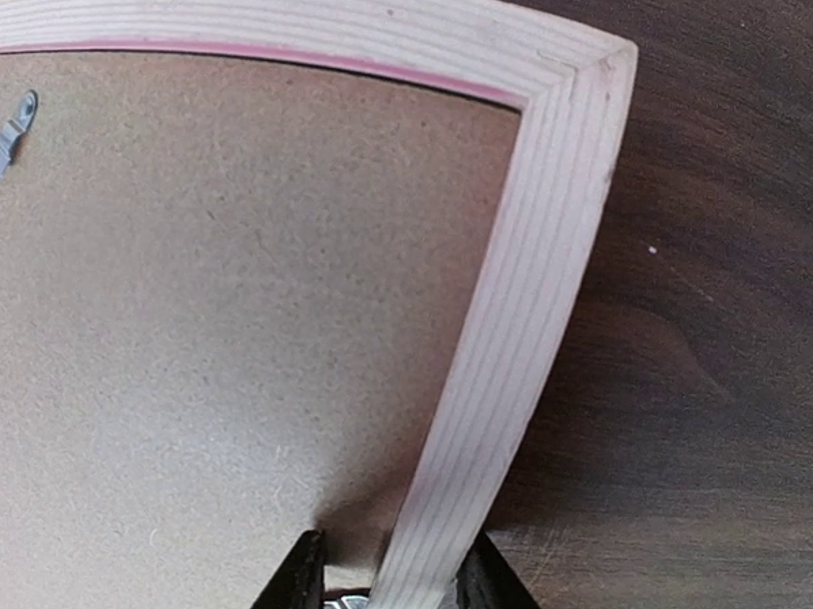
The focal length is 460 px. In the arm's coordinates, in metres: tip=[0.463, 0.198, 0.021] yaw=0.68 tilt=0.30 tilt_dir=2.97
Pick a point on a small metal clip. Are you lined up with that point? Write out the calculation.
Small metal clip: at (16, 127)
Going straight down, the gripper lands at: (392, 551)
Gap right in the image ≈ -0.089 m
Gap up in the image ≈ 0.099 m
Image right, in the arm's axes = (cos(yaw), sin(yaw)) = (cos(0.68), sin(0.68)) = (0.778, 0.629)
Image up, in the arm's axes = (-sin(yaw), cos(yaw)) = (-0.629, 0.778)
Move = gap right × image right + gap up × image up = -0.089 × (0.778, 0.629) + 0.099 × (-0.629, 0.778) = (-0.132, 0.021) m
New position = tip + move = (0.463, 0.198) + (-0.132, 0.021) = (0.331, 0.219) m
Length of the move = √((-0.132)² + 0.021²) = 0.134 m
Lined up (within 0.02 m)? 0.134 ≥ 0.02, so no
